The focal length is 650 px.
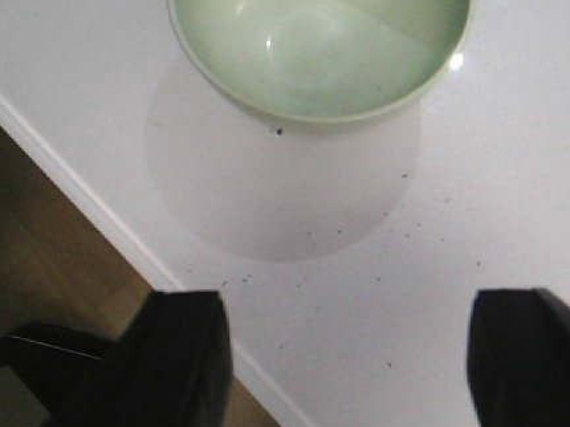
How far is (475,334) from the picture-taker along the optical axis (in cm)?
10.9

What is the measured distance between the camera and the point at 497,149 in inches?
12.52

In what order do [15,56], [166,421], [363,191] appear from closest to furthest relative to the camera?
[166,421] < [363,191] < [15,56]

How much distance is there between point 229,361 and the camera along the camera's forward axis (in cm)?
11.7

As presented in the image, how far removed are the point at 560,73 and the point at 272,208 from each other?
0.167m

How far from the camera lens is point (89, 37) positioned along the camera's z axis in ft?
1.117

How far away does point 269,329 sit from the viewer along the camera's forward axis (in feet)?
0.969

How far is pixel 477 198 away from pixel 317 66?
10.3 centimetres

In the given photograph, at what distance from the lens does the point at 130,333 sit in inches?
4.03

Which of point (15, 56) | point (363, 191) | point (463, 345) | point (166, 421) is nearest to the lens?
point (166, 421)

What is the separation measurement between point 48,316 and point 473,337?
985 mm

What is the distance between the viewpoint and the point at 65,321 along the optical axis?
1.007 meters

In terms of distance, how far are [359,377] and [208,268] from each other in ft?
0.272

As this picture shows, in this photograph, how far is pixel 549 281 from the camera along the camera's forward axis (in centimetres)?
29.9

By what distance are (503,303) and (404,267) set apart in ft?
0.645

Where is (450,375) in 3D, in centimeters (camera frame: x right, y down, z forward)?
(7.2, 7.1, 28.8)

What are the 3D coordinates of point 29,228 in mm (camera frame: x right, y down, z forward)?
(-392, 21, 1052)

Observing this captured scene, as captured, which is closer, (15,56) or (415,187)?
(415,187)

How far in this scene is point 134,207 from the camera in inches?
12.33

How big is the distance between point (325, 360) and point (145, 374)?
0.205 metres

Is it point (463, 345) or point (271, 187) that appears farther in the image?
point (271, 187)

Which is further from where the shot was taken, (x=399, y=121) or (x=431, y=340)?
(x=399, y=121)

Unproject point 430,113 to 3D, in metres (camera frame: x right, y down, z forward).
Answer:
(0.073, -0.051, 0.324)
